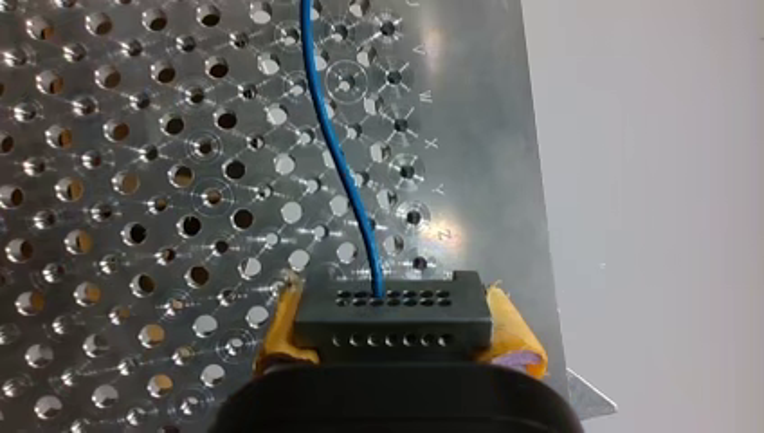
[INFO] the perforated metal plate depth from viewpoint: 21 cm
